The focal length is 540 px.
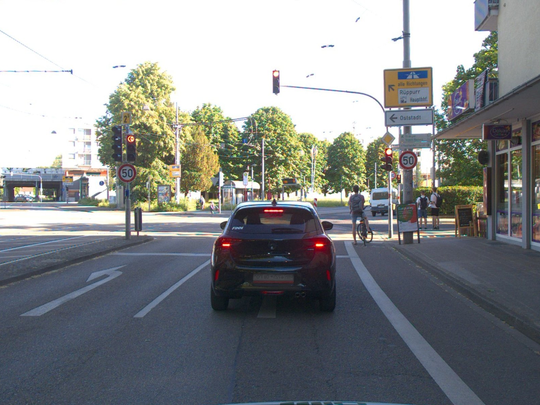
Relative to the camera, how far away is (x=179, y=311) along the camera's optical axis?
7.34m

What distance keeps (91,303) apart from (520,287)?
6.33 metres

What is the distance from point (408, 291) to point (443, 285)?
1.06m

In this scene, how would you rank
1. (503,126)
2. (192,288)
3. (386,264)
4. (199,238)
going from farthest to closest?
(199,238), (503,126), (386,264), (192,288)

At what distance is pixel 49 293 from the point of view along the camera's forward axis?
28.3ft

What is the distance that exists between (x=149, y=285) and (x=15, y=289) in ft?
6.95

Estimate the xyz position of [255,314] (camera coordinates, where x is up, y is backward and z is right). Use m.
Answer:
(-1.36, -6.96, -0.18)

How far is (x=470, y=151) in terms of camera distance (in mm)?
41502

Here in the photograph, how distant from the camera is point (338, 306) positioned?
733 cm

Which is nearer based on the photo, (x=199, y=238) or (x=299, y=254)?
(x=299, y=254)

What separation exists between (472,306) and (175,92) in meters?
57.6

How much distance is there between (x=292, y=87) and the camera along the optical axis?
820 inches

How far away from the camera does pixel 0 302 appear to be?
313 inches

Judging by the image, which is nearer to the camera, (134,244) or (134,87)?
(134,244)

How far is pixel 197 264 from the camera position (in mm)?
12333

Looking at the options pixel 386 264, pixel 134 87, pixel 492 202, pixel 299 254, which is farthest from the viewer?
pixel 134 87

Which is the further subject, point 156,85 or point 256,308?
point 156,85

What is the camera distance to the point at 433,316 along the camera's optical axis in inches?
279

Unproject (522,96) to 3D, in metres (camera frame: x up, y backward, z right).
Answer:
(1.99, -10.47, 4.96)

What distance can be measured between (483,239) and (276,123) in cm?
6080

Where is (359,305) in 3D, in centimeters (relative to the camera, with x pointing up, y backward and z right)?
(-140, -770, 128)

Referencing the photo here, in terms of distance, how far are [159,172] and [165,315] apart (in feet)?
182

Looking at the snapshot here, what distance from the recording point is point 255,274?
689 centimetres
